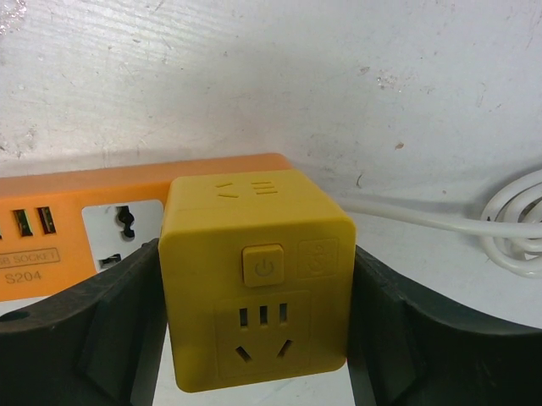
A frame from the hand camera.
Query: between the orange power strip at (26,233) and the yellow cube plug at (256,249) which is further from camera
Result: The orange power strip, by depth.
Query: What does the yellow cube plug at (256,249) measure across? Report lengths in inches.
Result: That'd be about 2.2 inches.
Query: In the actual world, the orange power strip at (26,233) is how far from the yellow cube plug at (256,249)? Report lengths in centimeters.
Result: I'd say 11.3 centimeters.
